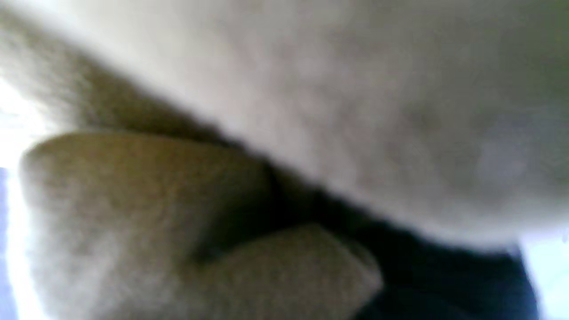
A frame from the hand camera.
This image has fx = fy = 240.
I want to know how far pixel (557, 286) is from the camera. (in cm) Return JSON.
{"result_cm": 63.0}

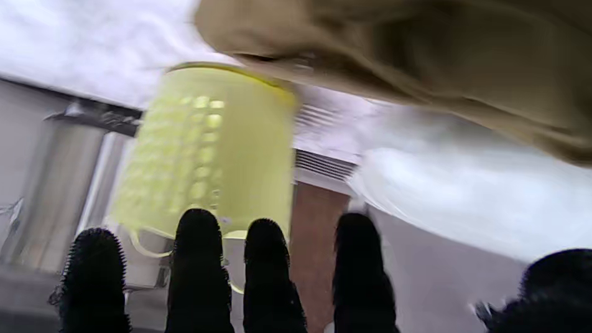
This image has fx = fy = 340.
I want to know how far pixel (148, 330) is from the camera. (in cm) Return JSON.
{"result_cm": 50.6}

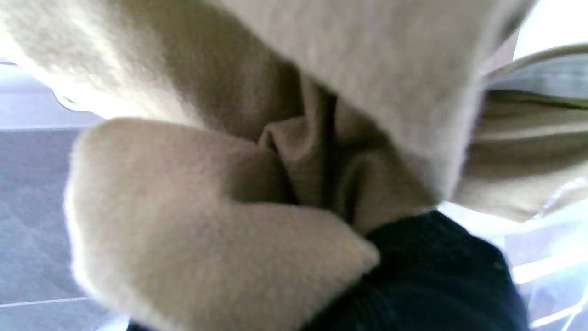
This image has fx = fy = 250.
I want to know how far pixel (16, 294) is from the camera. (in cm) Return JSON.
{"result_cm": 24.8}

